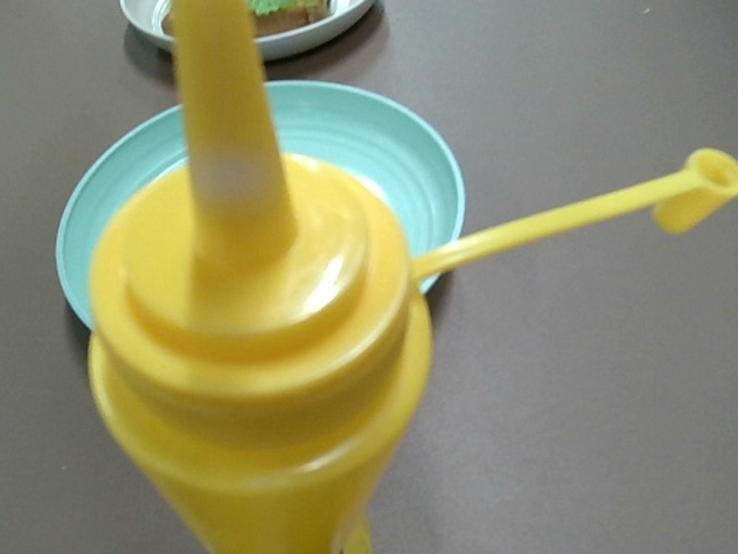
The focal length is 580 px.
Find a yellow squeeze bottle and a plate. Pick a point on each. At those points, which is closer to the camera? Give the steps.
Yellow squeeze bottle: pixel (262, 343), depth ≈ 6.3 cm
Plate: pixel (354, 128), depth ≈ 32.4 cm
Comparison: 6.3 < 32.4
Closer to the camera: yellow squeeze bottle
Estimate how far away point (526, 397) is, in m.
0.24
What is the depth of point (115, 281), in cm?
6.8
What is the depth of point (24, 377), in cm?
26.7
